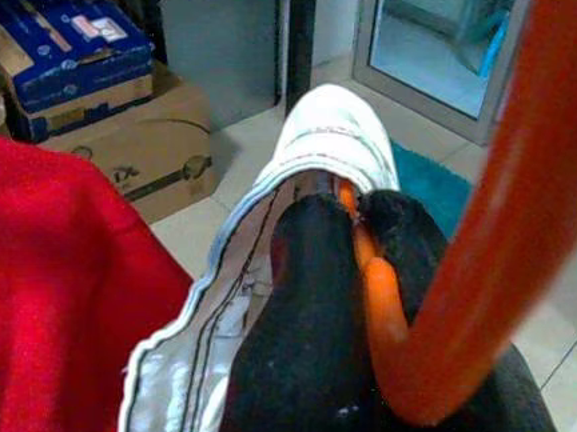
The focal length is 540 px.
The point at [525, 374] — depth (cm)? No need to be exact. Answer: 7 cm
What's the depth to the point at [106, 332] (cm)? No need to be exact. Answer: 28 cm
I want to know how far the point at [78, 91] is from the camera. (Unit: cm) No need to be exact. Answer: 94 cm
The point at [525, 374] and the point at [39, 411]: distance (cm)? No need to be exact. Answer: 26 cm
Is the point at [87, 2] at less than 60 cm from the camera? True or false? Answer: false
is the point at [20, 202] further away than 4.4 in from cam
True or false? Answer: true
